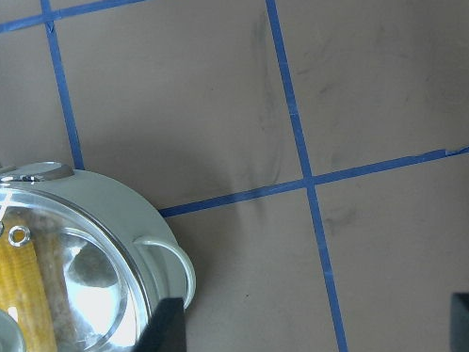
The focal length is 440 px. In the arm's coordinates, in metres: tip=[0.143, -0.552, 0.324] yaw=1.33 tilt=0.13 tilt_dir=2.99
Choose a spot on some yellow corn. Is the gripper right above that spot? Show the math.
Yellow corn: at (10, 280)
Going straight down, the gripper lands at: (297, 208)
Error right in the image ≈ -0.271 m
Error up in the image ≈ -0.056 m
Image right, in the arm's axes = (cos(yaw), sin(yaw)) = (cos(1.33), sin(1.33)) = (0.238, 0.971)
Image up, in the arm's axes = (-sin(yaw), cos(yaw)) = (-0.971, 0.238)
Move = error right · image right + error up · image up = -0.271 · (0.238, 0.971) + (-0.056) · (-0.971, 0.238) = (-0.010, -0.276) m
Target = tip + move = (0.143, -0.552) + (-0.010, -0.276) = (0.133, -0.828) m
Distance to move = √((-0.010)² + (-0.276)²) = 0.276 m
Lined up (within 0.02 m)? 0.276 ≥ 0.02, so no
